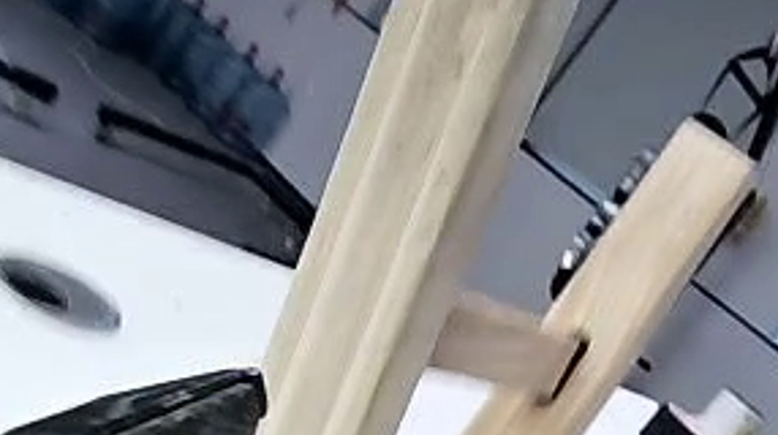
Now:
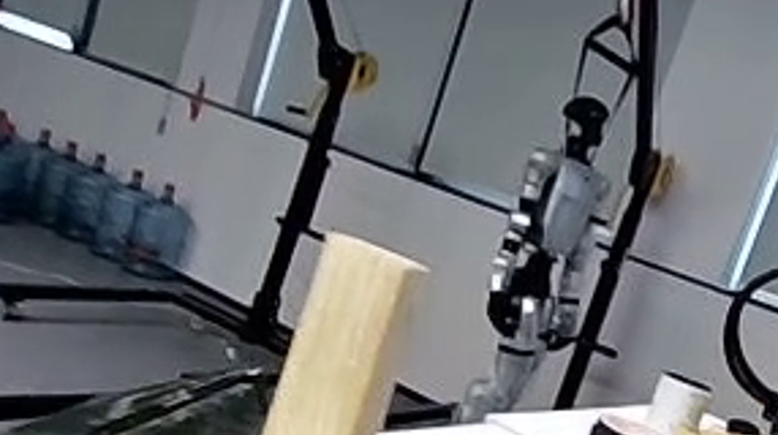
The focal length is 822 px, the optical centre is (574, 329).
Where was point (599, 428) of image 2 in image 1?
[664, 412]
